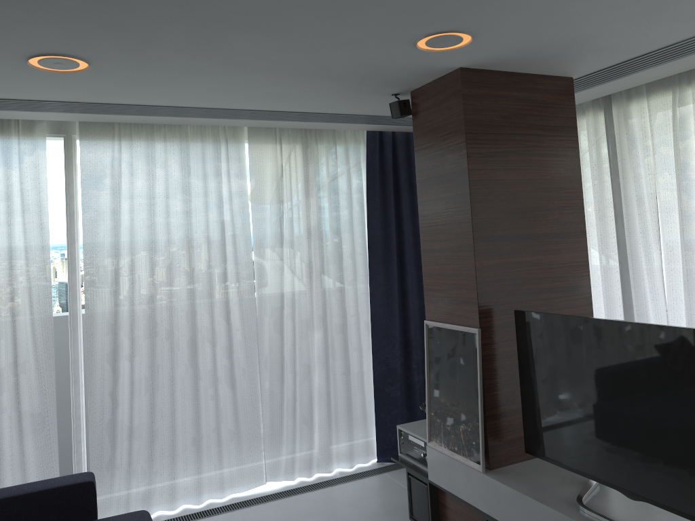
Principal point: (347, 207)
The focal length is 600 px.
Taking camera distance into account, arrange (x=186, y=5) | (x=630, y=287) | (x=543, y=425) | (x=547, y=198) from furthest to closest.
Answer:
(x=630, y=287) → (x=547, y=198) → (x=543, y=425) → (x=186, y=5)

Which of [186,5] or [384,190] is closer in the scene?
[186,5]

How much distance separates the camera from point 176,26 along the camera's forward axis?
91.6 inches

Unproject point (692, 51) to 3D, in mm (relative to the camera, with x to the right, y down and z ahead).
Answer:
(1768, -795, 3070)

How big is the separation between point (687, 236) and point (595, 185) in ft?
2.43

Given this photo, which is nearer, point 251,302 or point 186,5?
point 186,5

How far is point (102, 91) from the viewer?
318cm

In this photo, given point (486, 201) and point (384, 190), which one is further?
point (384, 190)

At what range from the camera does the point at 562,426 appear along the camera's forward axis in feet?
8.99

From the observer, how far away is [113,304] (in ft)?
12.5

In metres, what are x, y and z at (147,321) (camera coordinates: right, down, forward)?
(-1.31, 0.75, 3.93)

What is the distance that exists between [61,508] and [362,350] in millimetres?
2246

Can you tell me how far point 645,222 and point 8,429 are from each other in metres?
4.17

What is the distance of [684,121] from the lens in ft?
11.8

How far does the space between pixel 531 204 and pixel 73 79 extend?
2435mm

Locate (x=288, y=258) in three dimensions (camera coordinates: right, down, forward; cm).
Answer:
(-44, 38, 442)

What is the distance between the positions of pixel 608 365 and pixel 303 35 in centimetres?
188

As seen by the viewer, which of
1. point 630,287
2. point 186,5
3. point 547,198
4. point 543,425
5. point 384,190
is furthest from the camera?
point 384,190

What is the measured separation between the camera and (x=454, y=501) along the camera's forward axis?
3266 millimetres

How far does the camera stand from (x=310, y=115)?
13.2ft

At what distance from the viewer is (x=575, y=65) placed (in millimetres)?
3214

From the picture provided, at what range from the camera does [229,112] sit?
378 centimetres

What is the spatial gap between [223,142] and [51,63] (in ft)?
5.48
